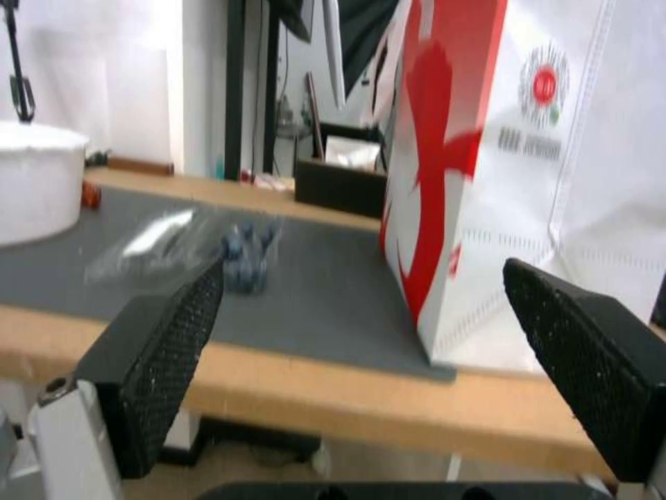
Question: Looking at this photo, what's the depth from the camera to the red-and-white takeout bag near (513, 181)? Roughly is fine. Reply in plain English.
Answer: That's 26cm.

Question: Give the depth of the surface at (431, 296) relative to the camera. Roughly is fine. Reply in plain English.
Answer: Roughly 30cm from the viewpoint.

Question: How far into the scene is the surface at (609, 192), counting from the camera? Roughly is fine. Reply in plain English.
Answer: Maybe 26cm.

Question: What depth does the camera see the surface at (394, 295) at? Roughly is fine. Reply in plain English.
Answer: 42cm, roughly.

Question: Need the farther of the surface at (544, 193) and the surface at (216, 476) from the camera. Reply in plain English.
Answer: The surface at (216, 476) is the more distant one.

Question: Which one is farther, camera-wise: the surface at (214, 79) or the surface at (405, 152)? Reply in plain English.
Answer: The surface at (214, 79), by depth.

